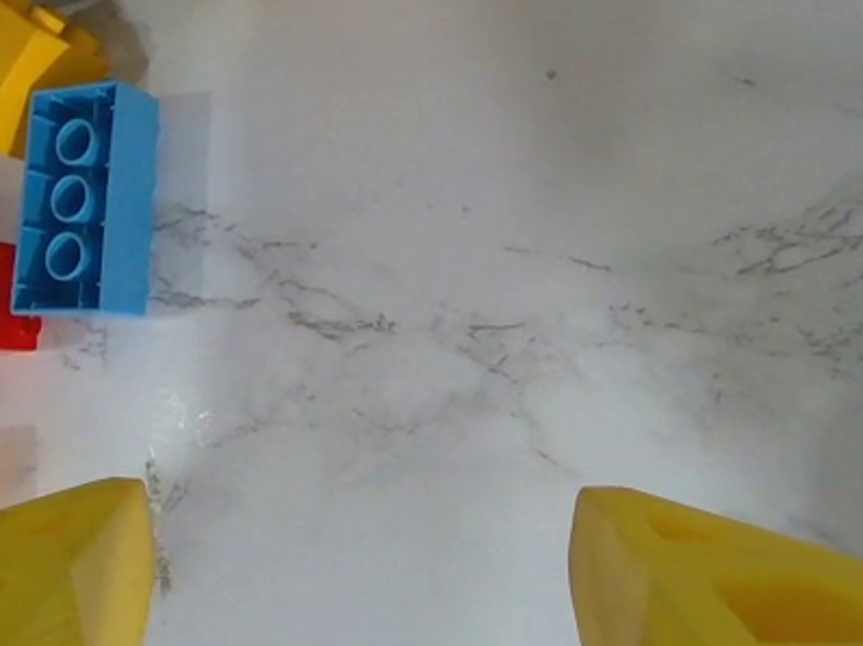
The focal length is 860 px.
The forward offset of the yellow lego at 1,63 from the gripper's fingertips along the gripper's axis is 0.163 metres.
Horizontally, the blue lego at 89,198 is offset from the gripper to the left.
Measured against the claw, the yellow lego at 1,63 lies left.
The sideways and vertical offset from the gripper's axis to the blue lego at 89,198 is 0.075 metres to the left and 0.024 metres down.
